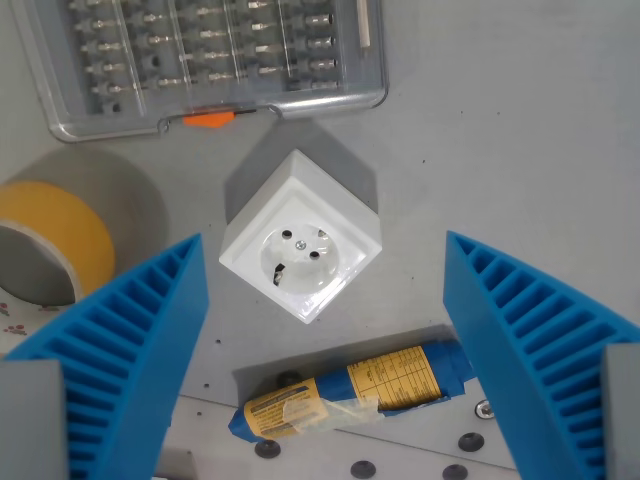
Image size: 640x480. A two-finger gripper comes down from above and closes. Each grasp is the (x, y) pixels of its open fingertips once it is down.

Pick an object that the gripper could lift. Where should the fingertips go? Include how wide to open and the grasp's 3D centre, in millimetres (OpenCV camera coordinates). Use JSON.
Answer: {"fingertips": [[236, 186], [363, 275]], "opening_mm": 88, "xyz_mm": [-12, -8, 333]}

